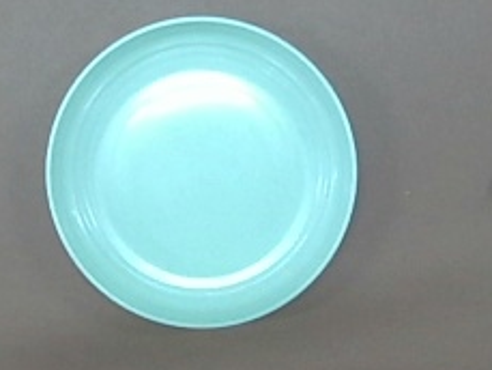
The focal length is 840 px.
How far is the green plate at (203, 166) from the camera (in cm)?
53.1
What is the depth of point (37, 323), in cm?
57.3
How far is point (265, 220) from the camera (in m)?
0.55
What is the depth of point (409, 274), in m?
0.57
